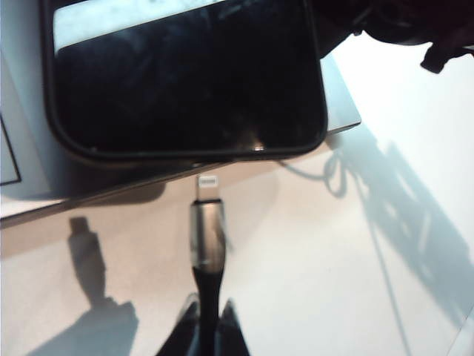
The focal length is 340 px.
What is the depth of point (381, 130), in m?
0.327
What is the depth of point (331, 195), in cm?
24.6
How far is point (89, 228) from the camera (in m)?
0.141
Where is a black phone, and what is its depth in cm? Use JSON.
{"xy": [203, 81], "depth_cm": 9.3}
